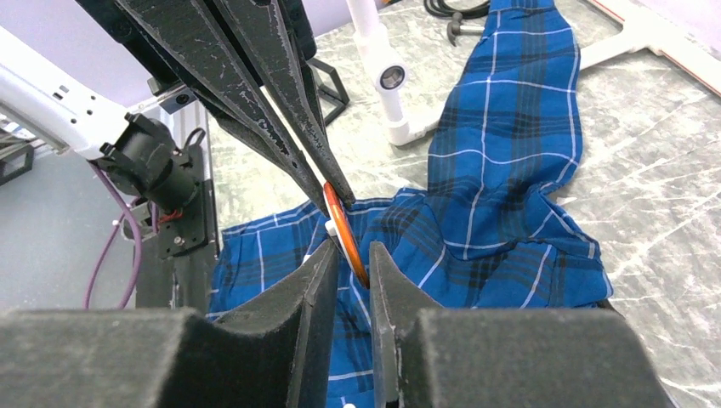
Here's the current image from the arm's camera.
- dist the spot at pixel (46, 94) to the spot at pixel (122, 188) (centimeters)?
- About 13.7 centimeters.
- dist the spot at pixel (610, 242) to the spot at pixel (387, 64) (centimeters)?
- About 29.5 centimeters.
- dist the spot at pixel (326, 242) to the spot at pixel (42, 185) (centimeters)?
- About 78.1 centimeters.
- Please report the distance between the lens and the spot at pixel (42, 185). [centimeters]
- About 66.2 centimeters.
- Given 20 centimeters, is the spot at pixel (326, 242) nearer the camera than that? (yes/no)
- Yes.
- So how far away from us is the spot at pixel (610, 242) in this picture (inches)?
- About 15.0 inches.
